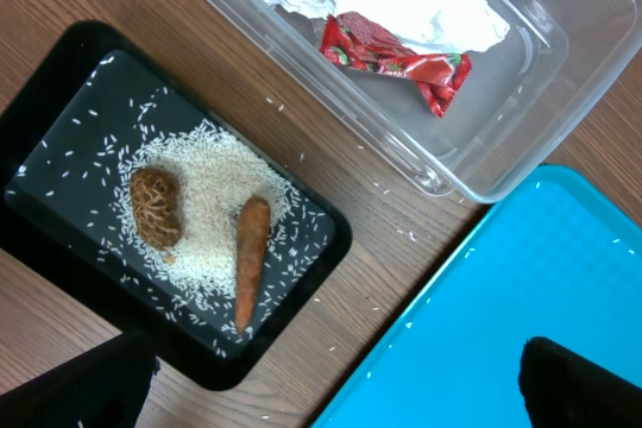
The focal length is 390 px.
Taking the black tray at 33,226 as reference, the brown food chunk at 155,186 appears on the right side in the photo.
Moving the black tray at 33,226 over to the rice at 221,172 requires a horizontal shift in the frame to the right.
